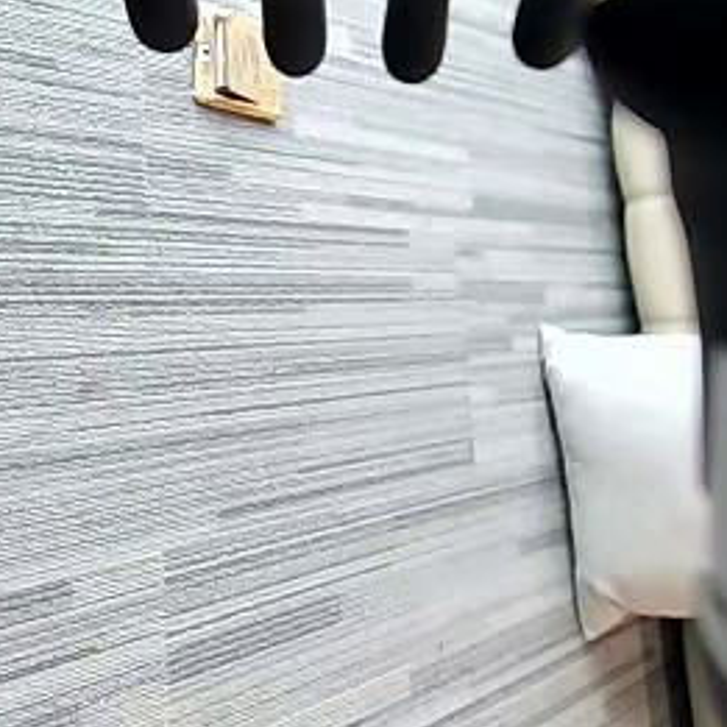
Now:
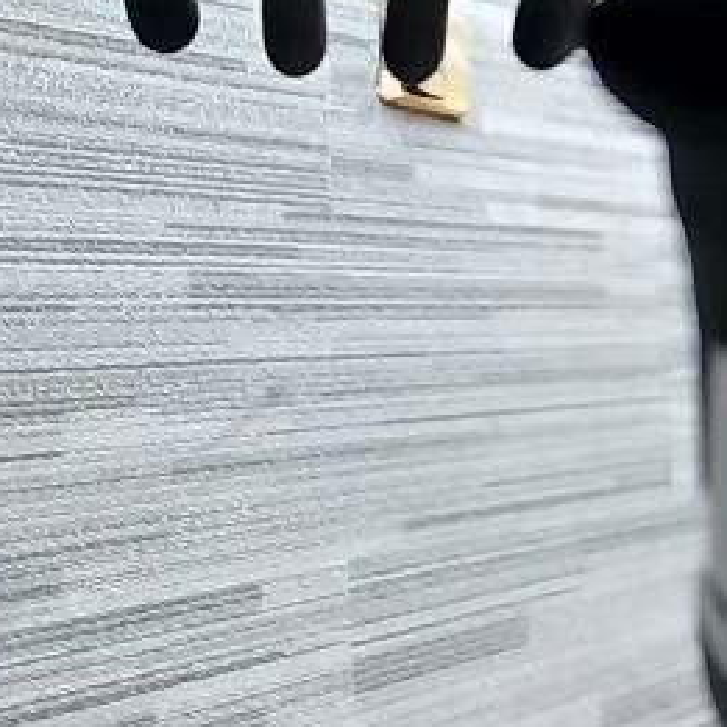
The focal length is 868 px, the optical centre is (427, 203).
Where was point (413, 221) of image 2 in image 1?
[226, 218]
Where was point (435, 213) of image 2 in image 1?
[249, 210]
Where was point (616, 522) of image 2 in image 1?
[425, 501]
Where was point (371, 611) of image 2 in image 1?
[187, 600]
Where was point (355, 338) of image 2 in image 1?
[168, 333]
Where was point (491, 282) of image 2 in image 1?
[304, 277]
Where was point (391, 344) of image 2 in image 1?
[205, 338]
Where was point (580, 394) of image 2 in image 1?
[390, 382]
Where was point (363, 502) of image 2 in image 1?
[177, 495]
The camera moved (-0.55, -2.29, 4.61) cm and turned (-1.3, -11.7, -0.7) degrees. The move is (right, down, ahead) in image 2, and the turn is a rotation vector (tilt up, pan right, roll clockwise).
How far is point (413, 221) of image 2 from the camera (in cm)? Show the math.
In image 1: (226, 218)
Lens distortion: small
Corrected for the turn = (226, 218) rotated by (1.3, 11.7, 0.7) degrees = (407, 197)
Disparity in y = 197 - 221 = -24 px
Pixels from centre = 197 - 203 = -6 px
Depth = (focal length * move down - pixels from centre * move ahead) / disparity = (868 * (-2.29) - (-6) * 4.61) / (-24) = (-1987.72 - (-27.66)) / (-24) = -1960.06 / (-24) = 81.7 cm
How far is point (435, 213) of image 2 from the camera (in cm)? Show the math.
In image 1: (249, 210)
Lens distortion: small
Corrected for the turn = (249, 210) rotated by (1.3, 11.7, 0.7) degrees = (429, 189)
Disparity in y = 189 - 213 = -24 px
Pixels from centre = 189 - 203 = -14 px
Depth = (focal length * move down - pixels from centre * move ahead) / disparity = (868 * (-2.29) - (-14) * 4.61) / (-24) = (-1987.72 - (-64.54)) / (-24) = -1923.18 / (-24) = 80.1 cm
